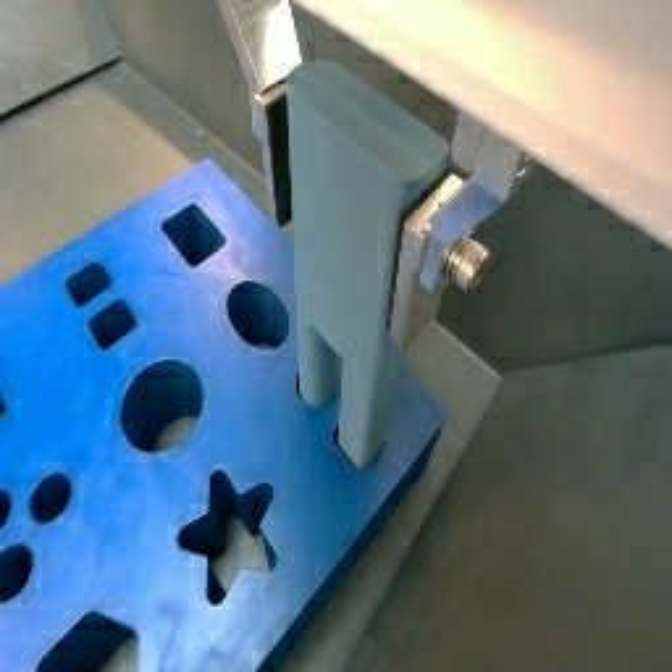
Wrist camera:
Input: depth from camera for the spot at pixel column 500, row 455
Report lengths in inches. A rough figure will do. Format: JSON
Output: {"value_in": 10}
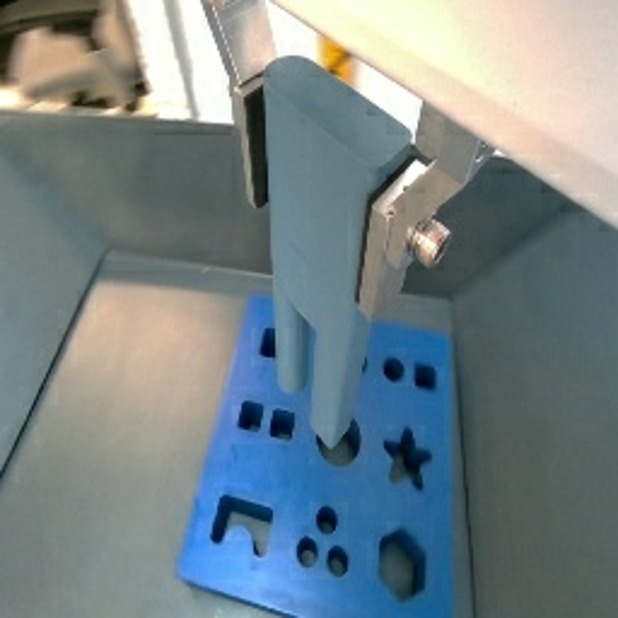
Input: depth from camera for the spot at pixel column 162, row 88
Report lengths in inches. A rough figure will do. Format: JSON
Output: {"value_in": 18}
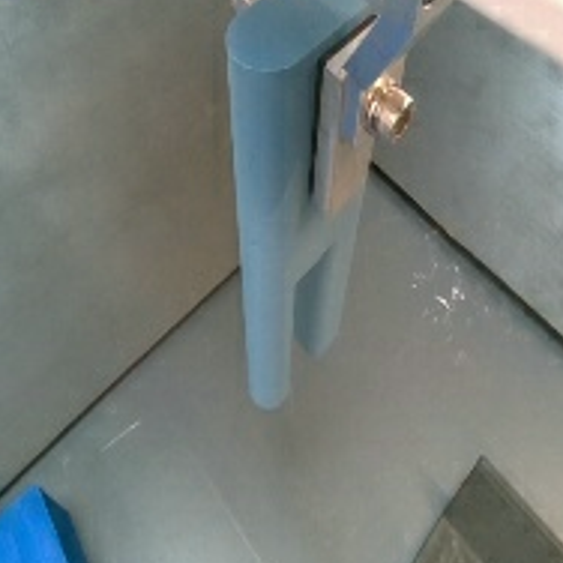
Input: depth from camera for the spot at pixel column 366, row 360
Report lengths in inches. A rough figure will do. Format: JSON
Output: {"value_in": 14}
